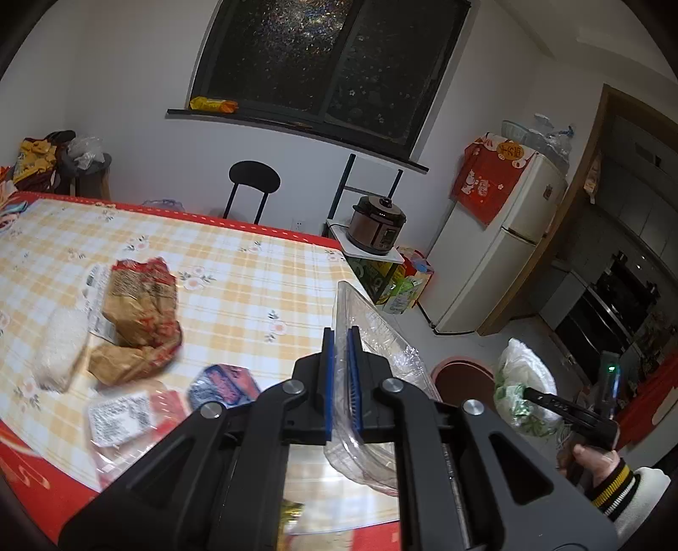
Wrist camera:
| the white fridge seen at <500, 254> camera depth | 1.341 meters |
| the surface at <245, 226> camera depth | 0.624 meters |
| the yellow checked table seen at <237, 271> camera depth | 0.481 meters |
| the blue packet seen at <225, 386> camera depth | 0.269 meters |
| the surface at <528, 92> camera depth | 1.260 meters |
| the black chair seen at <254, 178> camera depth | 1.002 meters |
